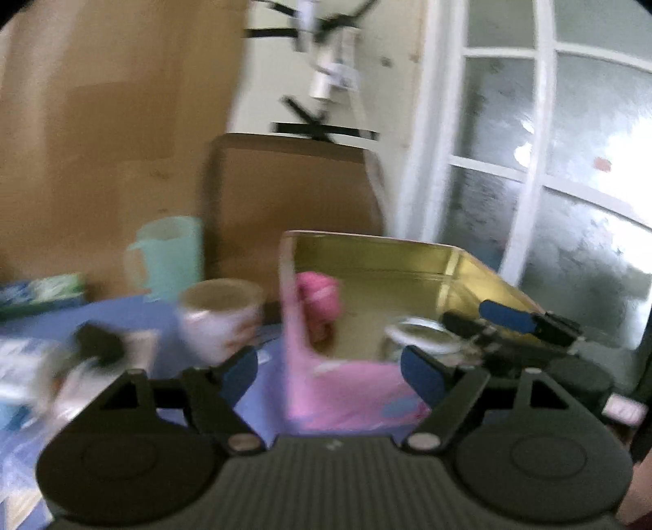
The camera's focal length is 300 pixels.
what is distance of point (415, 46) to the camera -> Roughly 539 millimetres from the viewpoint.
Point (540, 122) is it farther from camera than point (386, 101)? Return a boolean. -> False
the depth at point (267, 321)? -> Estimated at 352 millimetres.
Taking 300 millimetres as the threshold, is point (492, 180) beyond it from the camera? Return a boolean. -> True
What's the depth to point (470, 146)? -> I'd estimate 570 millimetres.
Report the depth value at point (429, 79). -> The depth is 555 millimetres.
